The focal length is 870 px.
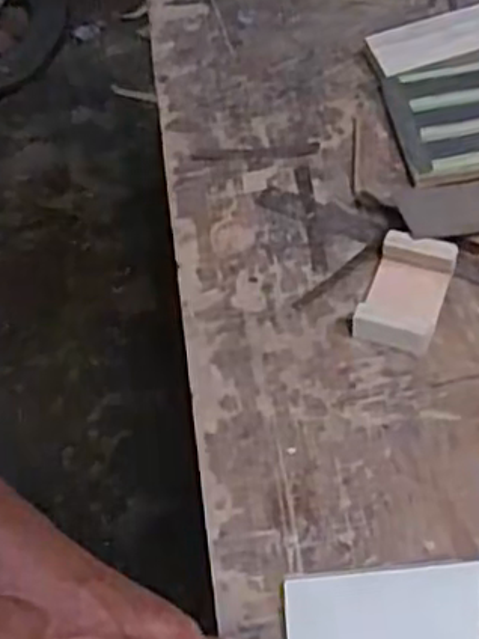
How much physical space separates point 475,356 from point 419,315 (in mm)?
46

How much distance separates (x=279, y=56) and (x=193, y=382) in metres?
0.339

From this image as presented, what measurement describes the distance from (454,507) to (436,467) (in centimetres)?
2.7

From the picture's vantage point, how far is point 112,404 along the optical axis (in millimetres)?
1459

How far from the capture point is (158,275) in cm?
159.2

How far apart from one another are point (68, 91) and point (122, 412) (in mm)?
841

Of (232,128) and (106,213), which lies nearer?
(232,128)

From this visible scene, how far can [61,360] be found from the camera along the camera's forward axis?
4.987ft

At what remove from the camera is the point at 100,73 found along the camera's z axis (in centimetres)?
193.9

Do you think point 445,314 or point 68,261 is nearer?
point 445,314

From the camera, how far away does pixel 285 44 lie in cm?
77.9

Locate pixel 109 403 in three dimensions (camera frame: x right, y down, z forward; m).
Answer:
(-0.215, 0.137, 1.460)

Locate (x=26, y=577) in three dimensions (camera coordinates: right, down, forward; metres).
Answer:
(-0.081, 0.098, 0.340)

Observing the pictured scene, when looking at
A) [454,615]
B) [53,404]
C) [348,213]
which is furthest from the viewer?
[53,404]

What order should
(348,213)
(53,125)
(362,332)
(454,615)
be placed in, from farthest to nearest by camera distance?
(53,125) > (348,213) > (362,332) > (454,615)

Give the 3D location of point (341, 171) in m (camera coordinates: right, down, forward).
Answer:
(0.082, -0.119, 0.690)

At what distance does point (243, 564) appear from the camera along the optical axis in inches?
20.22

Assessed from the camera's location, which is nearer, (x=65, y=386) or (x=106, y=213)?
(x=65, y=386)

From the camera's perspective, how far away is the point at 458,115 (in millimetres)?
681

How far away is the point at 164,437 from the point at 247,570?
929mm

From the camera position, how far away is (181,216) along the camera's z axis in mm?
674

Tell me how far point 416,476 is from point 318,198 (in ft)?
0.795

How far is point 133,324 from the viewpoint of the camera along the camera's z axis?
1.522 m
